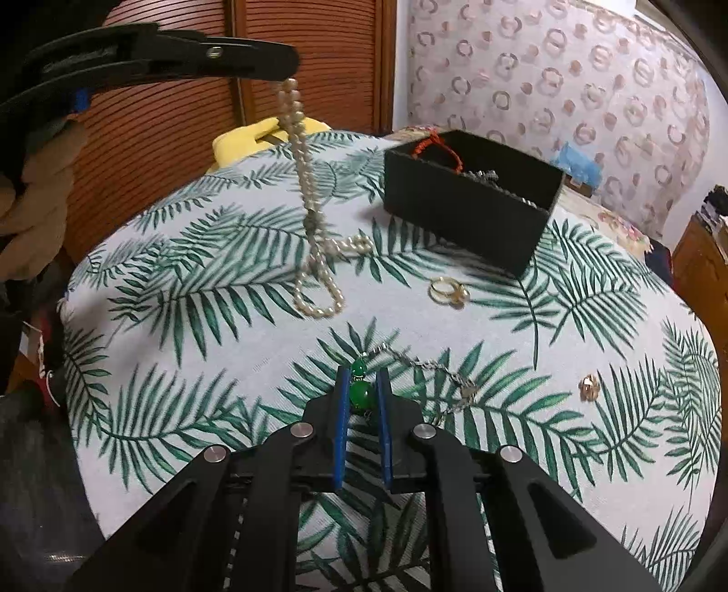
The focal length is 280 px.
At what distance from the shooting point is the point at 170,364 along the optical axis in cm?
13.9

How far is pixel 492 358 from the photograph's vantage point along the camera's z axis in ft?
0.462

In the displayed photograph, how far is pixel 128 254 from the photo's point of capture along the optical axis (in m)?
0.215

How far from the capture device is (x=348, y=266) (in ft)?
0.617

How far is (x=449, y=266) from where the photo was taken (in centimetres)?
18.7

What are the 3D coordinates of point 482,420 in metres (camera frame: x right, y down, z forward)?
(0.058, 0.055, 0.119)

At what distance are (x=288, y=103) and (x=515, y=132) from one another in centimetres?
211.0

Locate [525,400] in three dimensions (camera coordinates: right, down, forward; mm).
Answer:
(85, 49, 123)

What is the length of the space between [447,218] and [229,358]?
0.567 ft

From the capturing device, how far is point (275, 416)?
0.123m

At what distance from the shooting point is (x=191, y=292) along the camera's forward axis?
6.92 inches

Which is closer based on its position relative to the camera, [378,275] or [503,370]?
[503,370]

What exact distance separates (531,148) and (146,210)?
2148 mm

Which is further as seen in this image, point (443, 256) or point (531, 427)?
point (443, 256)

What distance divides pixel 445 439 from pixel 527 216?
142 mm

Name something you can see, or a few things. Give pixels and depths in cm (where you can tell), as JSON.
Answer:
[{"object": "leaf-print tablecloth", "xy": [181, 318], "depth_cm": 16.0}, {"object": "small gold earring", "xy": [589, 387], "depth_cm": 12.2}, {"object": "pearl necklace", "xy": [305, 181]}, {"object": "green-bead pendant", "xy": [361, 395], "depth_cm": 12.0}, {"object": "gold ring", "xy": [450, 290]}]

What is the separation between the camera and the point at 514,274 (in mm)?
179

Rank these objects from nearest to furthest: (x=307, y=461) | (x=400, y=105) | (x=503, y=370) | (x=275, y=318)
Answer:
1. (x=307, y=461)
2. (x=503, y=370)
3. (x=275, y=318)
4. (x=400, y=105)
